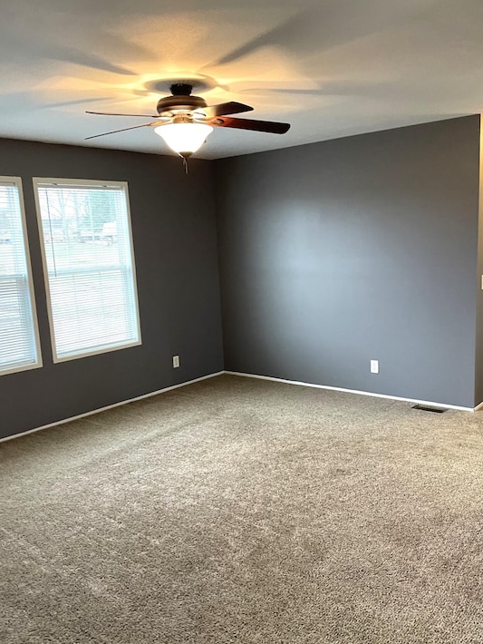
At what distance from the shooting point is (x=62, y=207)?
4.77 m

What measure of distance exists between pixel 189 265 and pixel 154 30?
3693 millimetres

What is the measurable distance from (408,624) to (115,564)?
4.47 ft

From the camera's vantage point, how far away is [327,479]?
351 cm

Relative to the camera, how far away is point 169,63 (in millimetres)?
2640

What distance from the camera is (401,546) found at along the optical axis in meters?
2.72

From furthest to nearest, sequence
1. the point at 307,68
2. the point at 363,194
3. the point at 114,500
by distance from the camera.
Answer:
the point at 363,194 → the point at 114,500 → the point at 307,68

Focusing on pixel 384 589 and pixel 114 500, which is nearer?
pixel 384 589

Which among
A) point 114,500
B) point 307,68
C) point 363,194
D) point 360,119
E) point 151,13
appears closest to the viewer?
point 151,13

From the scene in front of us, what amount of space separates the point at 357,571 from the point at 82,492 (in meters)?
1.80

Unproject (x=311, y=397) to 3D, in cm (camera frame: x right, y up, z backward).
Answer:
(65, -71, -526)

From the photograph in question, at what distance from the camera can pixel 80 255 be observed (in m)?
4.91

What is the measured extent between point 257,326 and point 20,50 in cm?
392

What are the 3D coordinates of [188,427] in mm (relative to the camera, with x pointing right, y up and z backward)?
(-433, -870, -4620)

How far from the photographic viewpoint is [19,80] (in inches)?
112

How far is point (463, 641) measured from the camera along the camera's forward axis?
2.07 metres

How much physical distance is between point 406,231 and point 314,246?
0.93 meters

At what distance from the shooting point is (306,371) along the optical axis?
18.6 ft

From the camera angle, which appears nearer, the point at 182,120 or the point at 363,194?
the point at 182,120

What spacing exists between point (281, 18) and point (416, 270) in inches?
117

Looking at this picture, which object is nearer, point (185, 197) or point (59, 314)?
point (59, 314)

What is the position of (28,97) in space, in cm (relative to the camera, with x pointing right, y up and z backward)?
(-119, 125, -319)

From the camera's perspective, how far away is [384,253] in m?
4.92
